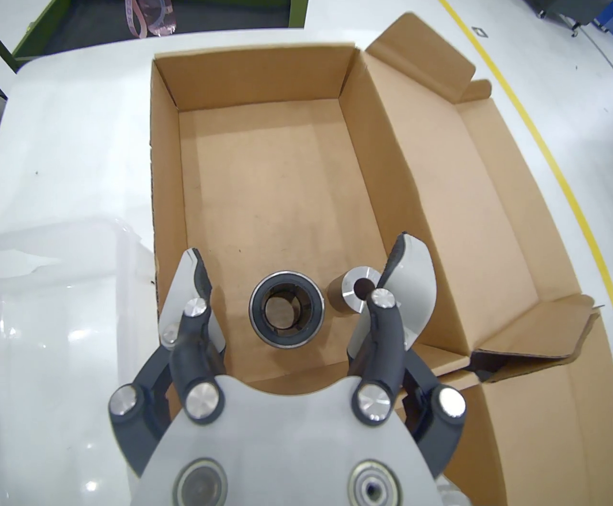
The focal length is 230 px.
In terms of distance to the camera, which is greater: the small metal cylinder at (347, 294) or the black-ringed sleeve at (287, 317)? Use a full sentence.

Between the small metal cylinder at (347, 294) and the black-ringed sleeve at (287, 317), the object deeper in the scene is the black-ringed sleeve.

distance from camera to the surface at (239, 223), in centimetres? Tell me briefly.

The surface at (239, 223) is at a depth of 23.9 cm.

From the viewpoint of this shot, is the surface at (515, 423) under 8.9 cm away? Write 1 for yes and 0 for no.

0

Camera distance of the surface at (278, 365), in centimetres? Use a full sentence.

The camera sees the surface at (278, 365) at a depth of 20.6 cm.

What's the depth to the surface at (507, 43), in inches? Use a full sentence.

In this image, the depth of the surface at (507, 43) is roughly 59.3 in.

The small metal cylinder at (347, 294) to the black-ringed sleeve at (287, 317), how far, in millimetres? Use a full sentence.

Measured point to point, the small metal cylinder at (347, 294) and the black-ringed sleeve at (287, 317) are 68 mm apart.

